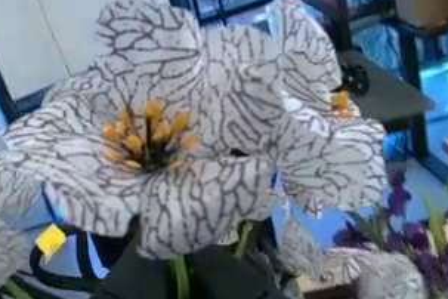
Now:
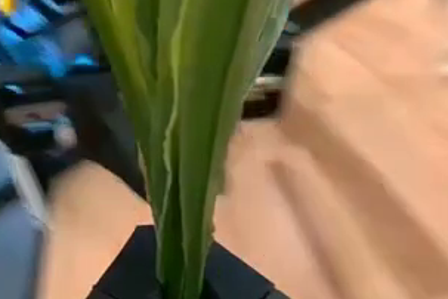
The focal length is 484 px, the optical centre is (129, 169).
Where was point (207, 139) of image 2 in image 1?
moved
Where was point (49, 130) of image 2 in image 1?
out of view
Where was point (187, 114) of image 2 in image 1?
moved
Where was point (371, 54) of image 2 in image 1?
out of view
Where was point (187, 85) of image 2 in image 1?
moved
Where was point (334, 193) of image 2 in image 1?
out of view
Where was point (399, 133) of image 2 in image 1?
out of view
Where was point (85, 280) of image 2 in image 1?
out of view
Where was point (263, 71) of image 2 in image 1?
out of view
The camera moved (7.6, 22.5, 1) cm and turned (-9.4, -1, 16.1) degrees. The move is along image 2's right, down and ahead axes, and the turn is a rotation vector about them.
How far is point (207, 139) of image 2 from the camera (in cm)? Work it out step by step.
In image 1: it moved, so can't triangulate
Depth by eye ≈ 7.5 cm
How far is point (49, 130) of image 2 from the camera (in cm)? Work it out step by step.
In image 1: out of view, so can't triangulate
Depth by eye ≈ 30.1 cm
